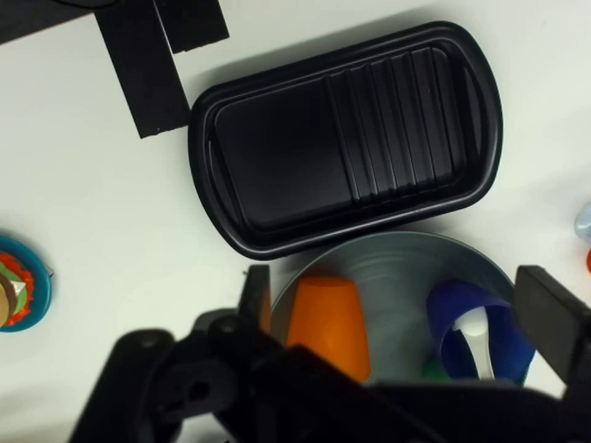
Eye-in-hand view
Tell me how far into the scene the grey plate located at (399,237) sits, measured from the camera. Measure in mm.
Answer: 392mm.
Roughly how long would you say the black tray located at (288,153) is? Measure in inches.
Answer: 10.0in.
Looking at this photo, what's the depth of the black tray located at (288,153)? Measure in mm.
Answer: 393mm.
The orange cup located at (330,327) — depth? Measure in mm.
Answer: 373mm.
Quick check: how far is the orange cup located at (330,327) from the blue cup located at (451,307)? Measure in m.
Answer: 0.100m.
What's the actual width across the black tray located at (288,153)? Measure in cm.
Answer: 15.2cm.
